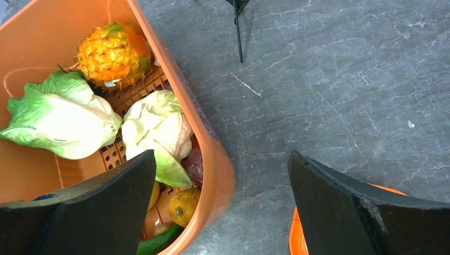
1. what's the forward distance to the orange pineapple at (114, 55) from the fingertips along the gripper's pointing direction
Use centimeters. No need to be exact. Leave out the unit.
21
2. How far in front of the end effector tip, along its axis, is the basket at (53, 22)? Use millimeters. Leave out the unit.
260
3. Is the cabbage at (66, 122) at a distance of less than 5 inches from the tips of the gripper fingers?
No
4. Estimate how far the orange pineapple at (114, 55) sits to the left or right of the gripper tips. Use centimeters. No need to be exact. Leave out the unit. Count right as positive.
-15
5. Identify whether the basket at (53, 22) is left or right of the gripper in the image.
left
